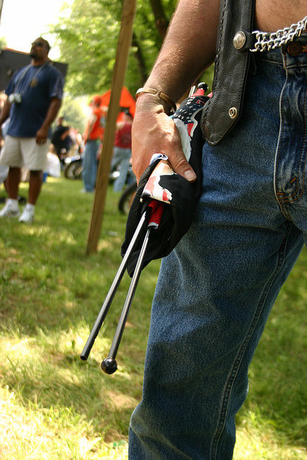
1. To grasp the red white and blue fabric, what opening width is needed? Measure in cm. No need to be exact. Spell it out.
Ten centimetres.
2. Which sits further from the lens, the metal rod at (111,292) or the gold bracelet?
The gold bracelet.
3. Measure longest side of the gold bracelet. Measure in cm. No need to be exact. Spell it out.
Seven centimetres.
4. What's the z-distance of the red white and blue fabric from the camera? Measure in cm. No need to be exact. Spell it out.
One hundred twenty-seven centimetres.
